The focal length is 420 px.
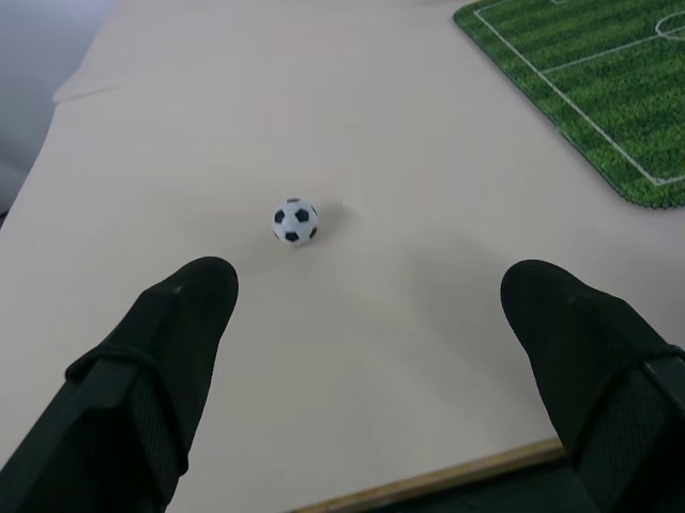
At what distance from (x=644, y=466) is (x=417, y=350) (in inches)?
3.72

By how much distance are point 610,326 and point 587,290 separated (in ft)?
0.04

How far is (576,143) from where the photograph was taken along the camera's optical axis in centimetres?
20.7

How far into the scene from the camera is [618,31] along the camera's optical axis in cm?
26.0

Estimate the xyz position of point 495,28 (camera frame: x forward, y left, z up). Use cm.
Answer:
(30.9, -11.3, 17.1)

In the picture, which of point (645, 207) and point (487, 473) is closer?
point (487, 473)

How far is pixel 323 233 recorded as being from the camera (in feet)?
0.69

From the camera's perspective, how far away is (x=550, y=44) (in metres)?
0.27

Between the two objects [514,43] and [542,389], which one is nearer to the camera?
[542,389]

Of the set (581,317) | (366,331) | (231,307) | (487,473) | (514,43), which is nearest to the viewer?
(581,317)

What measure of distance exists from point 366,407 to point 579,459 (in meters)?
0.08

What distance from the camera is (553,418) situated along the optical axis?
0.272ft

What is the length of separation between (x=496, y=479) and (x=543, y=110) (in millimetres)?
193

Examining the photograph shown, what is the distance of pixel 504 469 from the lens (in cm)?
12.7

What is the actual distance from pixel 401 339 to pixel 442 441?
0.04 meters

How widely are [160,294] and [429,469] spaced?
0.337 ft

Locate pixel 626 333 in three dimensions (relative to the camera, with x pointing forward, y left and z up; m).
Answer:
(0.066, -0.045, -0.012)

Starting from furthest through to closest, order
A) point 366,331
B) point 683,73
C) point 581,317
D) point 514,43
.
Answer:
point 514,43, point 683,73, point 366,331, point 581,317

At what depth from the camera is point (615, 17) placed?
0.27 metres

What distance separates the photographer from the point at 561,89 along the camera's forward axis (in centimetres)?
23.9

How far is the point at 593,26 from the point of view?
0.894 ft

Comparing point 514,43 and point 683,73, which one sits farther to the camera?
point 514,43

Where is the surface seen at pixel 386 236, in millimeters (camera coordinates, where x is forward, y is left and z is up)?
(199, -21, 10)
